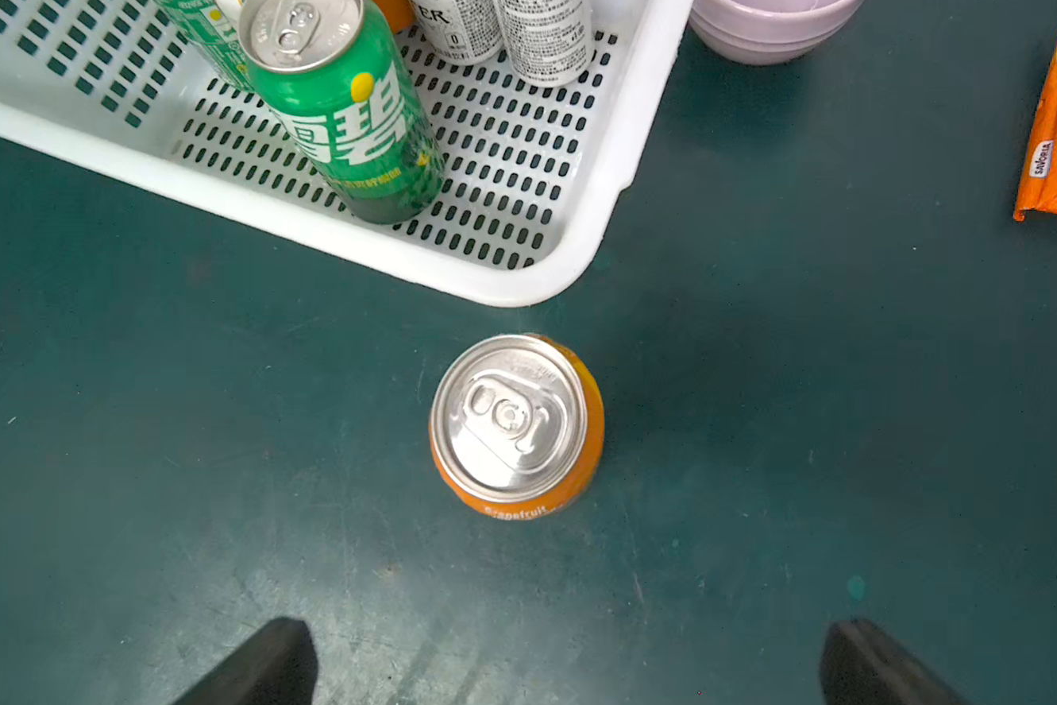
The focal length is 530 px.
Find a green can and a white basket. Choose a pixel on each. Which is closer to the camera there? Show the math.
Green can: at (327, 69), depth ≈ 22.5 cm
White basket: at (41, 52), depth ≈ 29.4 cm
Compare the depths: 22.5 < 29.4
Closer to the camera: green can
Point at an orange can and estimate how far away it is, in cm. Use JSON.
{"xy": [518, 410], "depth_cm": 18.8}
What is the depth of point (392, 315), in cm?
32.5
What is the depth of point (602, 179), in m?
0.22
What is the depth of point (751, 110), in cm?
34.8
